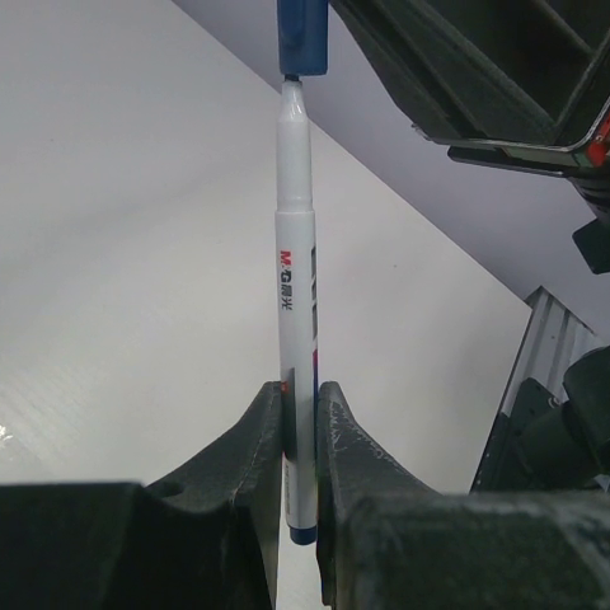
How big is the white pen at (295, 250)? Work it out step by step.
Actual span ≈ 12.3 cm
Opposite edges: (291, 78), (302, 544)
Apparent span = √((302 − 291)² + (544 − 78)²) = 466 px
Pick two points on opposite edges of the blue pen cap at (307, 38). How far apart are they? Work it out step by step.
Actual span ≈ 1.1 cm
Opposite edges: (278, 38), (327, 38)
Apparent span = 327 − 278 = 49 px
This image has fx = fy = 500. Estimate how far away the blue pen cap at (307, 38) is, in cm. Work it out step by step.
Depth = focal length × actual span ÷ apparent span = 500 × 1.1 ÷ 49 = 11.2 cm
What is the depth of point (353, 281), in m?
0.497
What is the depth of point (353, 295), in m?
0.484
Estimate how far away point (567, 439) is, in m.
0.402
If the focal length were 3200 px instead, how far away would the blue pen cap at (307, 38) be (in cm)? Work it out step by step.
Depth = focal length × actual span ÷ apparent span = 3200 × 1.1 ÷ 49 = 71.8 cm
